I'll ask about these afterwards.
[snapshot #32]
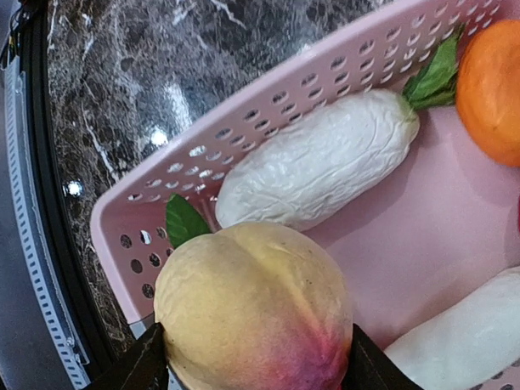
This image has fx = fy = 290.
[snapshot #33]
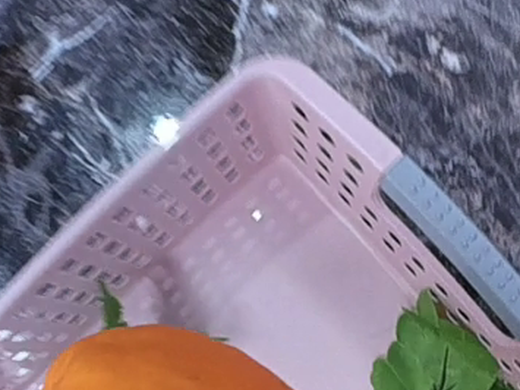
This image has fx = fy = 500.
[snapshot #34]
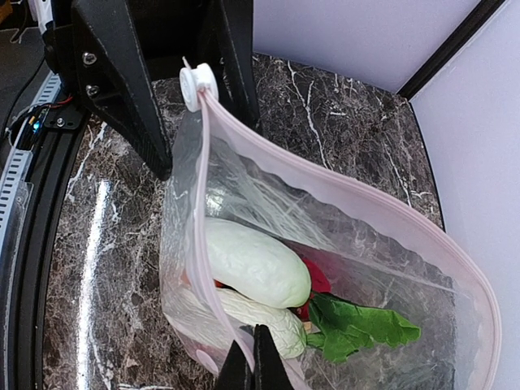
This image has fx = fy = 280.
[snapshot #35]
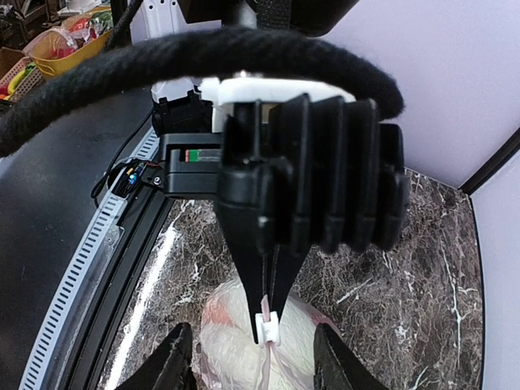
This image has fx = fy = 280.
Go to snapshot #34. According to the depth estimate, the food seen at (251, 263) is twenty-one centimetres from the camera.
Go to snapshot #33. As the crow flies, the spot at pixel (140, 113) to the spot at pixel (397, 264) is sixteen centimetres.
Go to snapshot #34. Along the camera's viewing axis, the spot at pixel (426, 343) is thirty-nine centimetres out.
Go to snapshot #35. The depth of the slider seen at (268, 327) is twelve centimetres.
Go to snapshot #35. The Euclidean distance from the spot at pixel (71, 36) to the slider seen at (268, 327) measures seventy-six centimetres.
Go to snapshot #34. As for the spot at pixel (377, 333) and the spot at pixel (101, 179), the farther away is the spot at pixel (101, 179).
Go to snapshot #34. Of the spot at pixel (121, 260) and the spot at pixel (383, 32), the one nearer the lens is the spot at pixel (121, 260).
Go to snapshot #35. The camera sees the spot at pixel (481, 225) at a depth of fifty-seven centimetres.
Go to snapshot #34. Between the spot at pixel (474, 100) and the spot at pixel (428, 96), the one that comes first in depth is the spot at pixel (474, 100).
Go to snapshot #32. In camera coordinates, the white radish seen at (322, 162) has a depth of thirteen centimetres.
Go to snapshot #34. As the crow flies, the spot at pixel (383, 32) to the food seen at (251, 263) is sixty-one centimetres.
